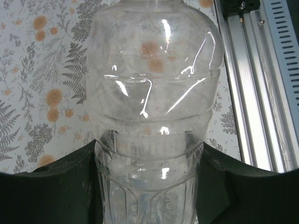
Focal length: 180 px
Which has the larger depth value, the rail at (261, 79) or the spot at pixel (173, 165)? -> The rail at (261, 79).
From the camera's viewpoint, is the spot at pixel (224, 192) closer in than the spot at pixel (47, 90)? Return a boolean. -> True
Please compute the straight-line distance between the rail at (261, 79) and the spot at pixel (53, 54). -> 45.8 cm.
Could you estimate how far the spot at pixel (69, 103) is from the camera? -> 40.0 cm.
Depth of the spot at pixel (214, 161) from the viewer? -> 8.7 cm.
